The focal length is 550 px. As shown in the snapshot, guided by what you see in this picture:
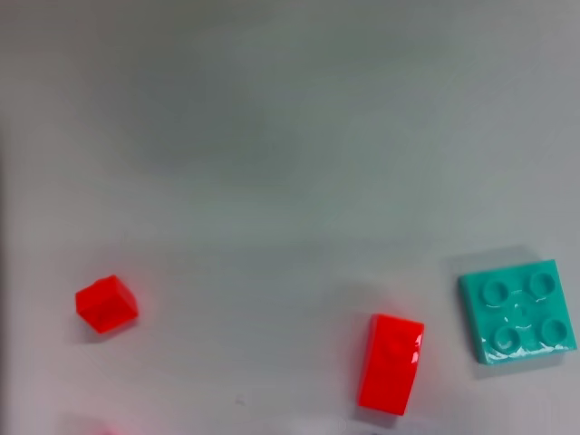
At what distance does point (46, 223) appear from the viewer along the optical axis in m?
0.213

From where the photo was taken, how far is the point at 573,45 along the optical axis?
0.697 feet

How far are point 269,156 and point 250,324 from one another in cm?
6.4

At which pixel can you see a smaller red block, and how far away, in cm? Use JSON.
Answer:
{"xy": [105, 303], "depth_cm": 19.2}

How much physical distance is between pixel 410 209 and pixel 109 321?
0.117 m

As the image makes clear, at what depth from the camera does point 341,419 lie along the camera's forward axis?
196 millimetres

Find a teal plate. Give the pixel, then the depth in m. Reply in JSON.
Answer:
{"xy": [518, 310], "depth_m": 0.191}

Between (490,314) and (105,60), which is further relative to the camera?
(105,60)

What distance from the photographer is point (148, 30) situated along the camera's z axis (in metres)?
0.224

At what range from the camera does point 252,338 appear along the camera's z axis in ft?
0.663

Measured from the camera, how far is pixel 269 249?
0.679 feet

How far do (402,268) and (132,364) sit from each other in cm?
10.5

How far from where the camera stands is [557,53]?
0.212 metres

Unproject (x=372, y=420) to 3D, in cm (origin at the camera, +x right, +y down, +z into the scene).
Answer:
(3.1, 7.0, 19.5)

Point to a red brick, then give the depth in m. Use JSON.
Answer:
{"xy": [391, 363], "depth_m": 0.182}

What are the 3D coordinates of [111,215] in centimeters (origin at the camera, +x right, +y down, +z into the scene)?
(-6.6, -0.2, 21.2)

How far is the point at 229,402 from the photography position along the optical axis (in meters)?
0.199

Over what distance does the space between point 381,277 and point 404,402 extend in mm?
44
